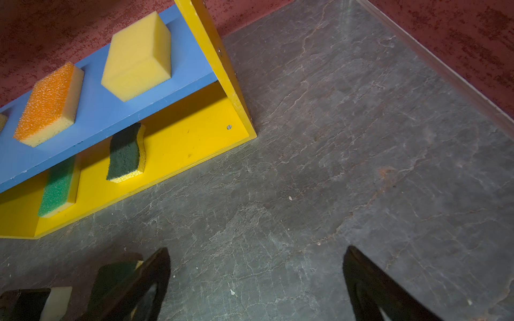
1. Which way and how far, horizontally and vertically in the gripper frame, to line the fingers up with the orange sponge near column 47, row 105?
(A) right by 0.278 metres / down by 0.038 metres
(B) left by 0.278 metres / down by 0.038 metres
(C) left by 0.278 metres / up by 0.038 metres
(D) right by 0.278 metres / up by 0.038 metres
C
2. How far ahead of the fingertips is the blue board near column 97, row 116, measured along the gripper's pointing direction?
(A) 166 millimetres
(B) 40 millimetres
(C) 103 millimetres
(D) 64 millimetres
A
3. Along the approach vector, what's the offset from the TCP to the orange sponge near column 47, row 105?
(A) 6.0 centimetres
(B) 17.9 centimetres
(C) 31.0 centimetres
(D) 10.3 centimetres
B
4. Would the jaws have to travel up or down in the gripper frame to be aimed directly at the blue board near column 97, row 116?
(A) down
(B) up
B
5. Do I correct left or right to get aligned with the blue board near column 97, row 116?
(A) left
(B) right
A
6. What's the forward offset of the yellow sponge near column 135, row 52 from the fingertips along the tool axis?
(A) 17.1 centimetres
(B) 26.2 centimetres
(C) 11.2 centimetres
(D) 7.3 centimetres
A
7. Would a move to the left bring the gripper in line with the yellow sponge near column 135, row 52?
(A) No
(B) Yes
B
